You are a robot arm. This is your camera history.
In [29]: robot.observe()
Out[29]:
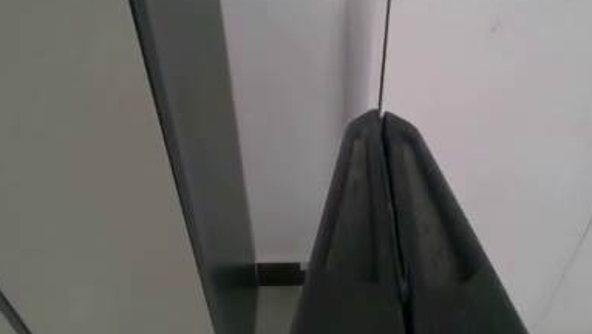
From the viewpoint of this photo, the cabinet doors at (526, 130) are 390 millimetres away.
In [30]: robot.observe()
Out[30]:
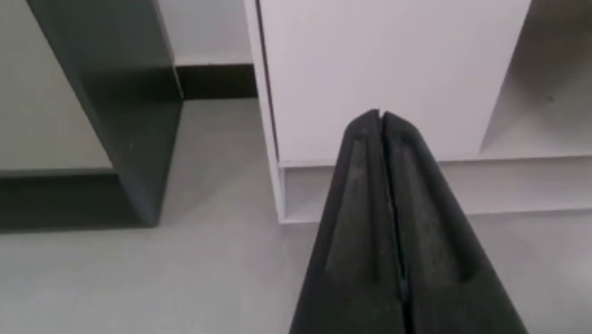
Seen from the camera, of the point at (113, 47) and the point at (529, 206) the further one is the point at (529, 206).
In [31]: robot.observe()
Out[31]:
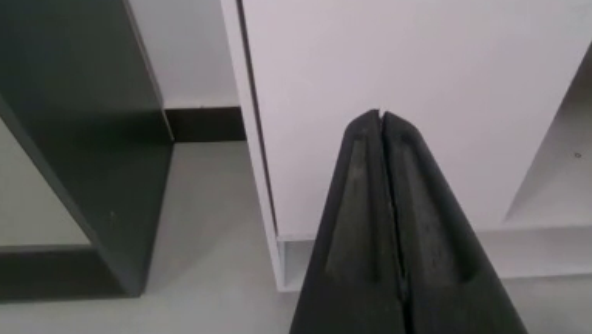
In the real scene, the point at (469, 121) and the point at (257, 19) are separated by 171 millimetres, point to point.
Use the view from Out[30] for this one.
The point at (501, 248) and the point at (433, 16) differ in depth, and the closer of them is the point at (433, 16).
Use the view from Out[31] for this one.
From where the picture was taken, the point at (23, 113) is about 359 millimetres away.
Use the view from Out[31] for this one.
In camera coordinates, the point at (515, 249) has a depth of 569 millimetres.
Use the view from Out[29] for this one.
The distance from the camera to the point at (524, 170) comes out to 426 millimetres.
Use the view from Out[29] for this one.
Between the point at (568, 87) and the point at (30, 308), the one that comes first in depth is the point at (568, 87).
